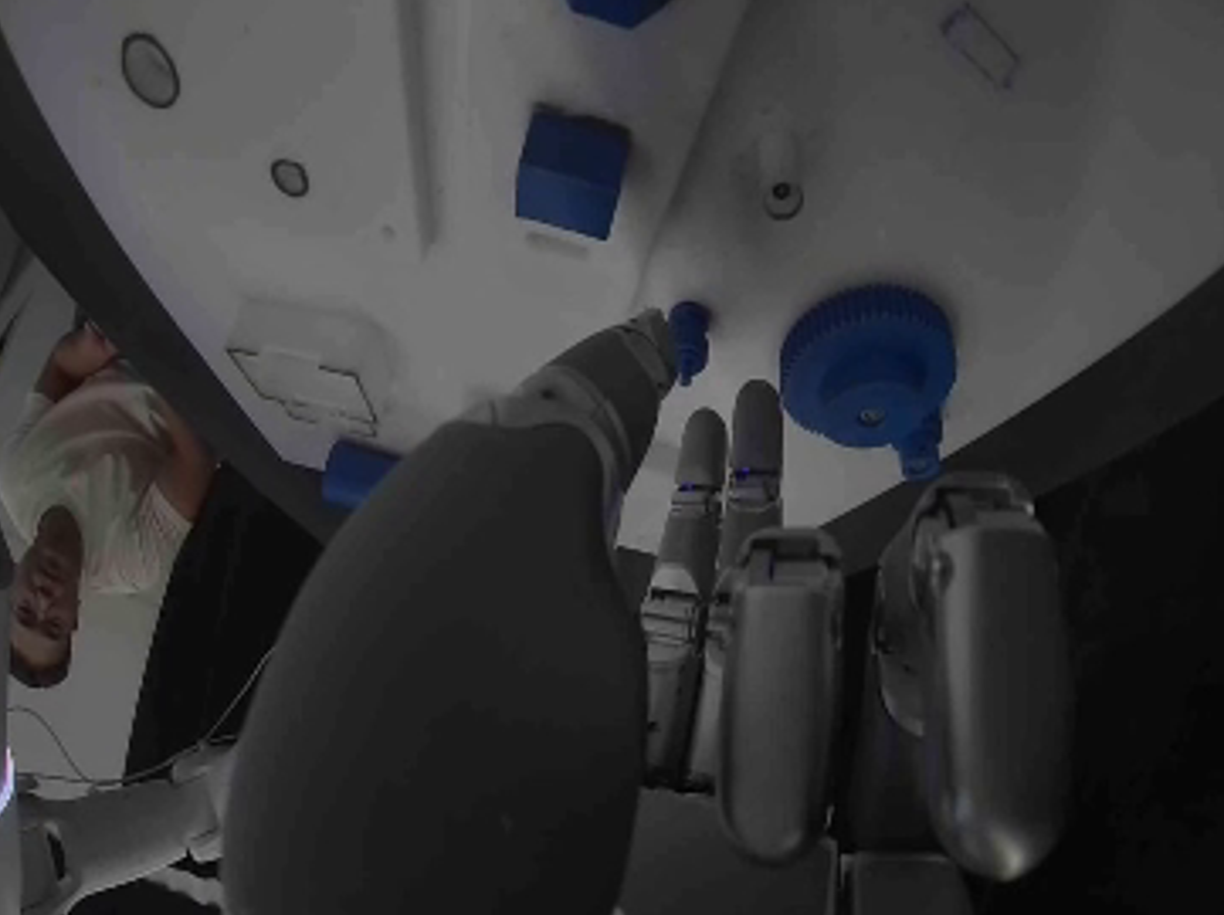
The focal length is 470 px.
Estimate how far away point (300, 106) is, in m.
0.083
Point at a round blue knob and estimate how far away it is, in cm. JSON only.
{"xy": [866, 364], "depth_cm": 12.1}
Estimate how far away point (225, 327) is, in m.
0.180
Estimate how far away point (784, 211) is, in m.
0.087
